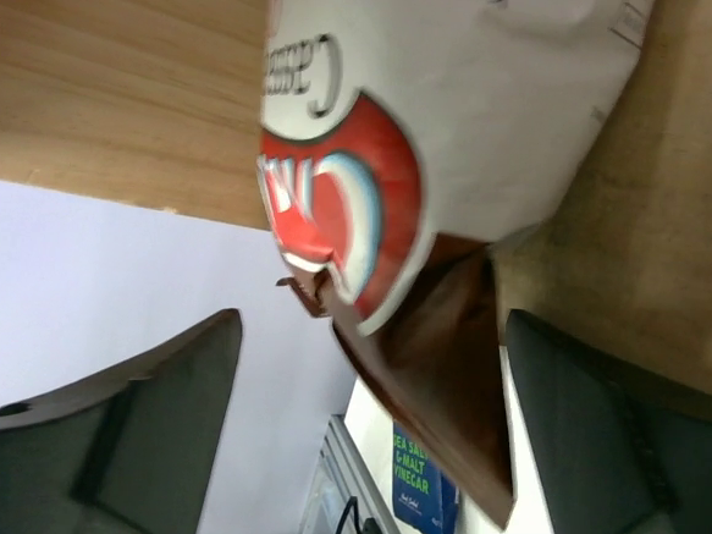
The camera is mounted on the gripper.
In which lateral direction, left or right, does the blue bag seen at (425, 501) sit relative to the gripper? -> right
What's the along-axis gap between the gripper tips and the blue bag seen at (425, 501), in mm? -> 42
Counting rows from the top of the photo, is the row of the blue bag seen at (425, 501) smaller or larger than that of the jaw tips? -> larger
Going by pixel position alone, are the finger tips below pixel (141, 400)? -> no
